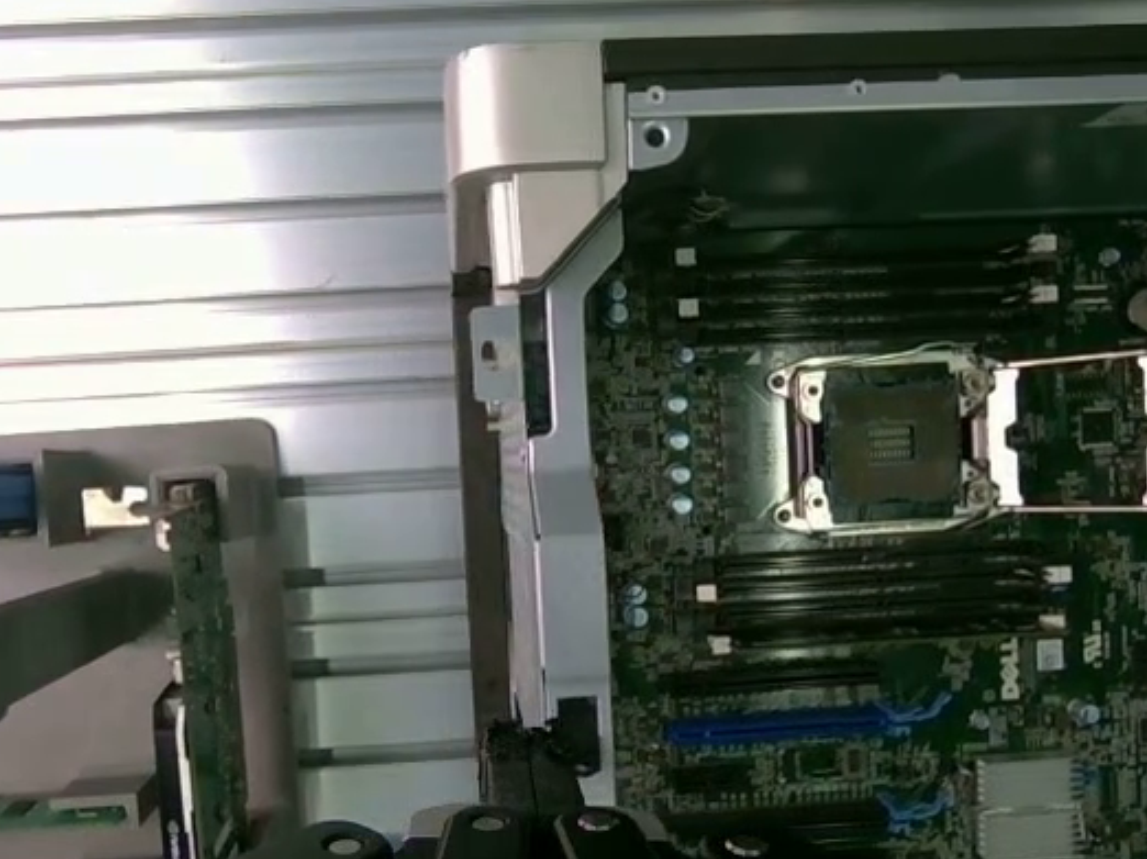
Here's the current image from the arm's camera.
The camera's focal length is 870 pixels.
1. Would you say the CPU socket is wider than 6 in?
no
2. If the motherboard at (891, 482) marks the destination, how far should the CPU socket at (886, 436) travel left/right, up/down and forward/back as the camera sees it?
0.1 in right, 0.8 in down and 0.0 in forward
